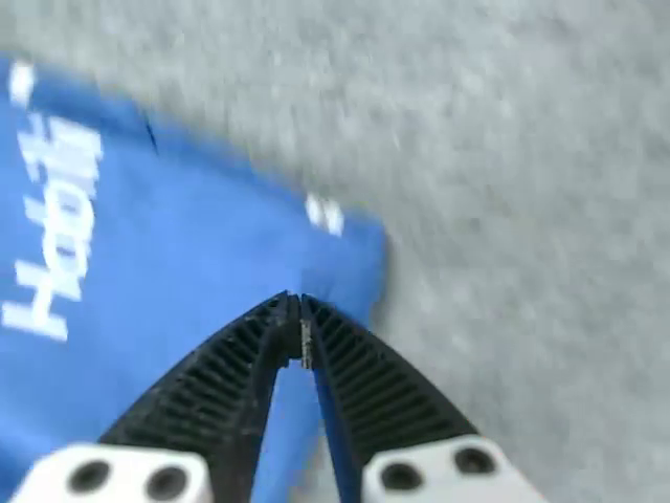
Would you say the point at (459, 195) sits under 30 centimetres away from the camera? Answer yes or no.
Yes
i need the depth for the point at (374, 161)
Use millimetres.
157 millimetres
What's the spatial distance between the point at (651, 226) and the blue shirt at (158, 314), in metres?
0.175 metres
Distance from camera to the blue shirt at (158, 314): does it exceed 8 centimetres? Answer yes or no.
Yes
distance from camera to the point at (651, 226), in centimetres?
16.7 centimetres
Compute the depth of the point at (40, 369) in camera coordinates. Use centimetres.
17.0 centimetres
